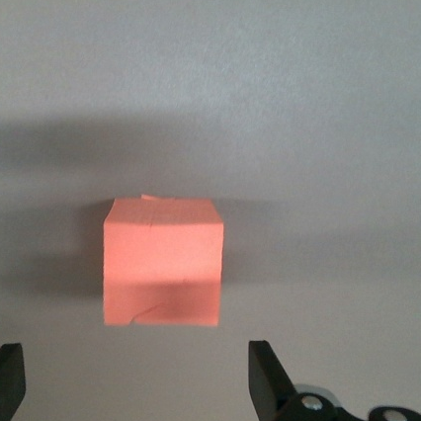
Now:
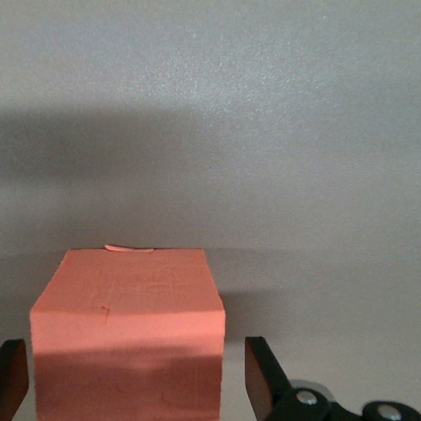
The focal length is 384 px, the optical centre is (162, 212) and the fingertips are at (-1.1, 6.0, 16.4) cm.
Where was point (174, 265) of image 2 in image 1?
[190, 205]
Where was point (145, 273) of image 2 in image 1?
[171, 208]
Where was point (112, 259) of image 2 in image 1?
[147, 202]
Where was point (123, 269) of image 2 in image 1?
[156, 208]
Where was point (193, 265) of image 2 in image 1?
[203, 205]
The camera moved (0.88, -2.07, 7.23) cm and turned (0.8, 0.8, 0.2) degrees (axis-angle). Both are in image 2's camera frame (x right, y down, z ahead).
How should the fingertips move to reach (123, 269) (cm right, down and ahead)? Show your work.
Match in image 1: (156, 208)
Lens distortion: small
Corrected for the turn = (156, 208) rotated by (-0.8, -0.8, -0.2) degrees = (151, 213)
Disparity in y = 213 - 269 = -56 px
Pixels from centre = 213 - 212 = 1 px
Depth = (focal length · move down - pixels from centre · move ahead) / disparity = (384 · (-2.07) - 1 · 7.23) / (-56) = (-794.88 - 7.23) / (-56) = -802.11 / (-56) = 14.3 cm
Right of the camera = (x - centre x) · depth / focal length = (123 - 162) · 14.3 / 384 = -1.5 cm
Down from the camera = (y - centre y) · depth / focal length = (269 - 212) · 14.3 / 384 = 2.1 cm
From the fingertips = (right, down, depth) - fingertips = (-1.5, 2.1, 14.3) - (-1.1, 6.0, 16.4) = (-0.4, -3.9, -2.1) cm
Would the fingertips close on that exact spot? no
